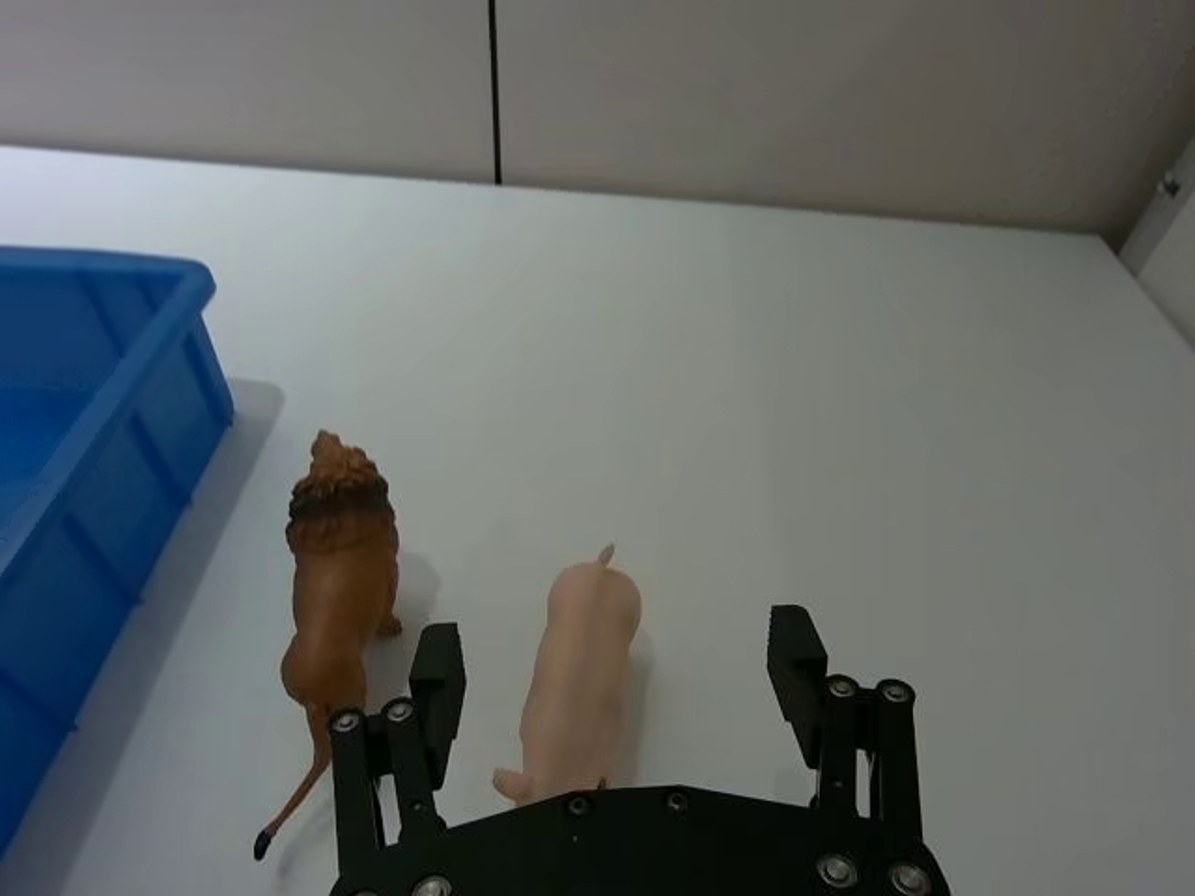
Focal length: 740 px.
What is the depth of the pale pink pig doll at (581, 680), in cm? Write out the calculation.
Real size ≈ 2.8 cm
Endpoints: (536, 666), (624, 693)
Size in pixels = √((624 - 536)² + (693 - 666)²) = 92 px
Distance = focal length · real size / size in pixels = 740 · 2.8 / 92 = 22.5 cm
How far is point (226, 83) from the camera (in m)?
0.483
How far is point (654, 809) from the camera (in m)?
0.110
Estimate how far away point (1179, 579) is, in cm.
30.2
